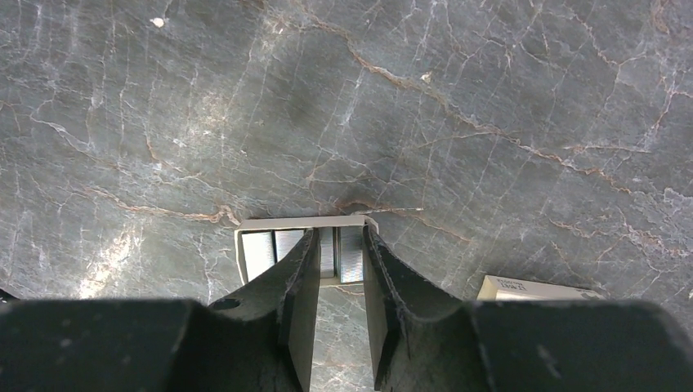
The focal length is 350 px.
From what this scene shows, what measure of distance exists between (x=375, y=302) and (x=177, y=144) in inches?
4.29

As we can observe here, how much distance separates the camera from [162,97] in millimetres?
144

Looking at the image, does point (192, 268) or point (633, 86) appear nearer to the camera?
point (633, 86)

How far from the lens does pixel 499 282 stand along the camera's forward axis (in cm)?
16.3

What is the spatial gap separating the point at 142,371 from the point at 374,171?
0.424 ft

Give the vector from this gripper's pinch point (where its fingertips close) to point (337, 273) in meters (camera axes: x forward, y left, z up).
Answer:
(0.020, 0.002, -0.020)

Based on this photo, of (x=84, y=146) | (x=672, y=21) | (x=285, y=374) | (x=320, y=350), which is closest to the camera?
(x=285, y=374)

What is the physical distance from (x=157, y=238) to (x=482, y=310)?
0.17 metres

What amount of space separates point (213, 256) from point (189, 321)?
144 millimetres

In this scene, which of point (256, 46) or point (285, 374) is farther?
point (256, 46)

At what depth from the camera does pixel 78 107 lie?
0.480ft

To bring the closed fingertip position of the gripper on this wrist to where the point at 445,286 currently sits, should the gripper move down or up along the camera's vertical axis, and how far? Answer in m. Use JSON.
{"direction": "down", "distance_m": 0.027}

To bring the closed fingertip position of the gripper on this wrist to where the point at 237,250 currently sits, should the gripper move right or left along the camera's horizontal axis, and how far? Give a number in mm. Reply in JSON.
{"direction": "left", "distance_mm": 49}

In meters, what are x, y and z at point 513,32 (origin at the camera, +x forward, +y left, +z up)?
(0.133, -0.064, 0.063)

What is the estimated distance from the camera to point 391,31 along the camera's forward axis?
0.13 metres

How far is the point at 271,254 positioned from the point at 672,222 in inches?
7.19

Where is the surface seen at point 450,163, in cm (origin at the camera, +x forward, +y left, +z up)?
(15.1, -4.5, 1.4)

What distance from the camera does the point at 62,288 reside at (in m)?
0.18

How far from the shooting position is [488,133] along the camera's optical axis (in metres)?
0.15

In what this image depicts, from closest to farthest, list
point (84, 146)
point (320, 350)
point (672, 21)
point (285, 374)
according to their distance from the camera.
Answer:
point (285, 374) < point (672, 21) < point (84, 146) < point (320, 350)

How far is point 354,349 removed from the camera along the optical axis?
0.610ft

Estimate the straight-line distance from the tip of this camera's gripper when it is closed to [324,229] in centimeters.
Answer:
1.4

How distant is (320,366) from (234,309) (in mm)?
141

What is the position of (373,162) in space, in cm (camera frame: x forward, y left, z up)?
(15.2, -1.2, 1.5)

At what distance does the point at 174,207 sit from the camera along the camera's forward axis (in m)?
0.16

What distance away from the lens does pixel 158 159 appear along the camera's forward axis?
153 millimetres

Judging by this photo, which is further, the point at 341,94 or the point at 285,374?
the point at 341,94
